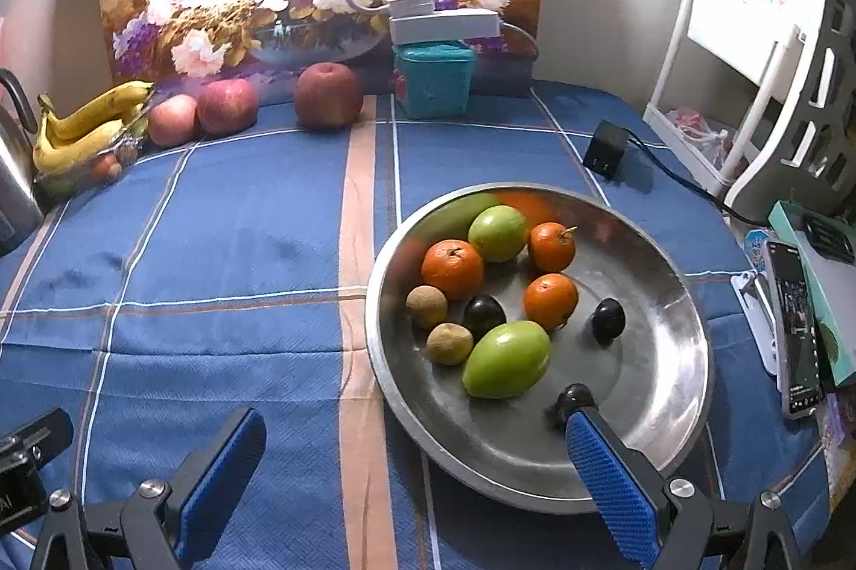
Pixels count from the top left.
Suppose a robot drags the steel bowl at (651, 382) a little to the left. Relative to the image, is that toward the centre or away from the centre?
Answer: toward the centre
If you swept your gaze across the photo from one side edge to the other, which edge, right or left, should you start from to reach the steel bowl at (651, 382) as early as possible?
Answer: right
